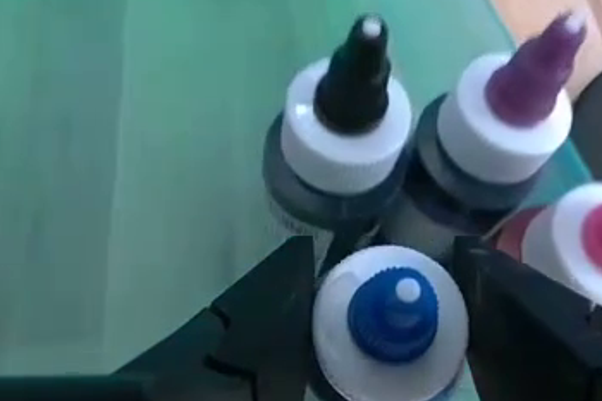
Along the approach direction, how far is the green tray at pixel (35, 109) past the fingertips (inches)? Tell me briefly.
The green tray: 4.4 in.
Measure the sideways offset of the blue-capped food coloring bottle from the jaws. Use inches. Tell me briefly.
0.1 in to the left, roughly.
Which way must you shift to be aligned with the green tray: left or right? Tell me briefly.
Left, that's it.
